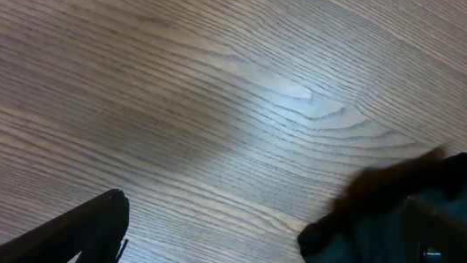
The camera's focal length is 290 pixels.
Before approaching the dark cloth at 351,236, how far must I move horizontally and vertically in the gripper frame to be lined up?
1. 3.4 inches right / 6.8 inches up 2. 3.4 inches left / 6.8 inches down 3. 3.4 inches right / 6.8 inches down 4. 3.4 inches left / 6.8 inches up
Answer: 3
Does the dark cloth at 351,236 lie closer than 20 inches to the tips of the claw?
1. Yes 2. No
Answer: 1
